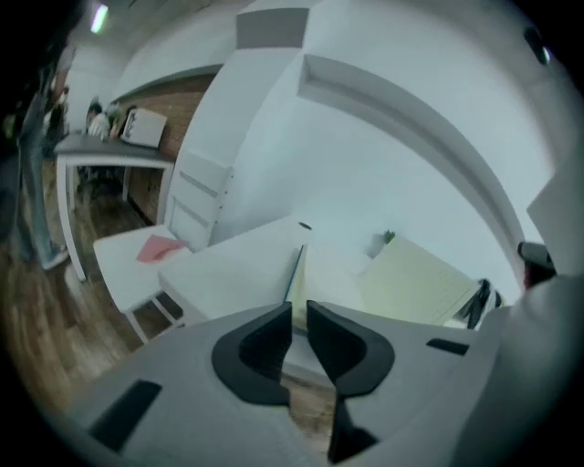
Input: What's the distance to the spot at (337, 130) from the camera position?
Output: Looks like 539 millimeters.
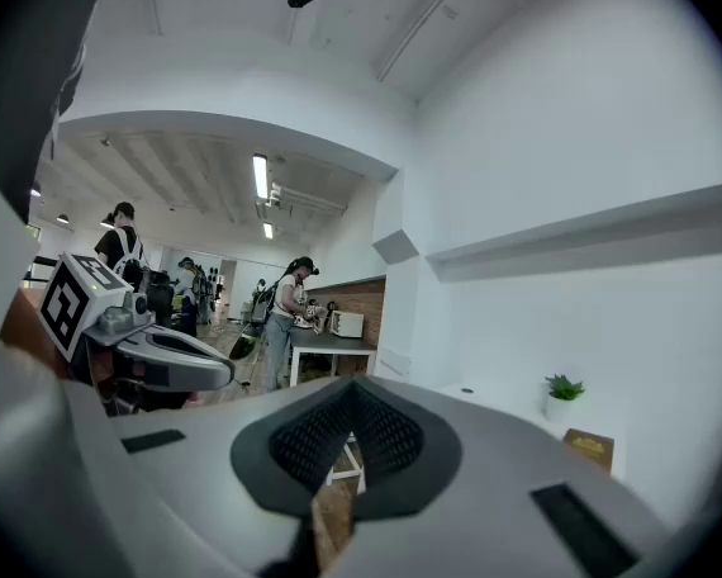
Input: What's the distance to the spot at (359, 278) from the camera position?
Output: Looks like 2219 millimeters.
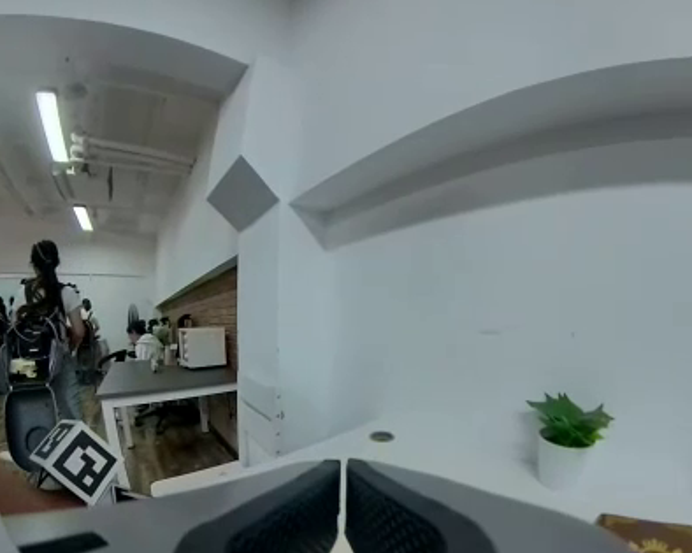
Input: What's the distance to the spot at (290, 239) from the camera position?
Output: Looks like 918 millimeters.
